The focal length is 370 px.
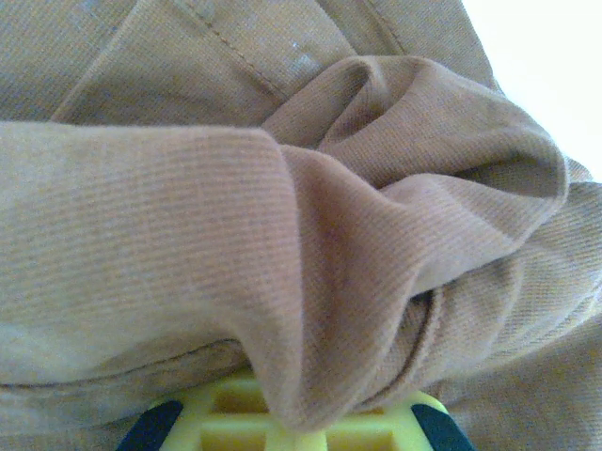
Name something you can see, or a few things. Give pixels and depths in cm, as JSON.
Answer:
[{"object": "pants", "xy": [310, 283], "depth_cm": 6.3}]

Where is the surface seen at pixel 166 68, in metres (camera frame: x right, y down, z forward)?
(-0.036, -0.046, 0.105)

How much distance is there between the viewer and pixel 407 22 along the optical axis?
13.0 centimetres

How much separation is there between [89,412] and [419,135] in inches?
3.59

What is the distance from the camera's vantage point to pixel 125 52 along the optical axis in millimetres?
99

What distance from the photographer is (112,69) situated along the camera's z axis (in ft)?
0.324

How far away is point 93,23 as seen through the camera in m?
0.094

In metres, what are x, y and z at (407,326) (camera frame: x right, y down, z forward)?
(0.020, 0.017, 0.066)

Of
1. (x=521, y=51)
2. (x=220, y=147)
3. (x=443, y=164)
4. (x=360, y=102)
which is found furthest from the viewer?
(x=521, y=51)

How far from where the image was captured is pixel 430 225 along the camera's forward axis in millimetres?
61

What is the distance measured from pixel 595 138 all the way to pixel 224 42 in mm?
173

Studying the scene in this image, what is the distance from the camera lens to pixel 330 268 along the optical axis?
6.4 centimetres

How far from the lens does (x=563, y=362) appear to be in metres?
0.107

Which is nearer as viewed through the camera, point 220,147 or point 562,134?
point 220,147

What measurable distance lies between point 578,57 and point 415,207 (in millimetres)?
160

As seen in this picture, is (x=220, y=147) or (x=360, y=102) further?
(x=360, y=102)

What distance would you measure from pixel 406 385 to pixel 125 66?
0.340 ft

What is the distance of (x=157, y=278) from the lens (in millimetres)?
52
